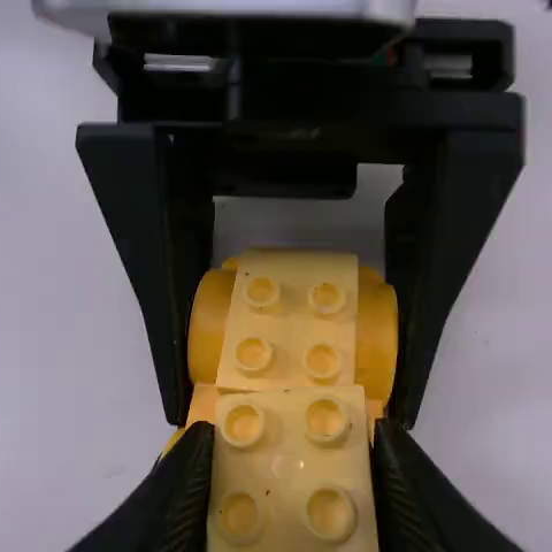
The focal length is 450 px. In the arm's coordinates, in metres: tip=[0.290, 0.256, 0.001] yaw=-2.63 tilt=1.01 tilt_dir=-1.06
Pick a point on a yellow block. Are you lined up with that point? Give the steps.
Yellow block: at (288, 467)
Where the gripper would land if lowered straight down: (300, 446)
Gap right in the image ≈ -0.003 m
Gap up in the image ≈ -0.005 m
Image right, in the arm's axes = (cos(yaw), sin(yaw)) = (cos(-2.63), sin(-2.63)) = (-0.872, -0.490)
Image up, in the arm's axes = (-sin(yaw), cos(yaw)) = (0.490, -0.872)
Move = gap right × image right + gap up × image up = -0.003 × (-0.872, -0.490) + (-0.005) × (0.490, -0.872) = (0.000, 0.006) m
Goal = tip + move = (0.290, 0.256) + (0.000, 0.006) = (0.290, 0.262) m
Length of the move = √(0.000² + 0.006²) = 0.006 m
Lined up (within 0.02 m)? 0.006 < 0.02, so yes
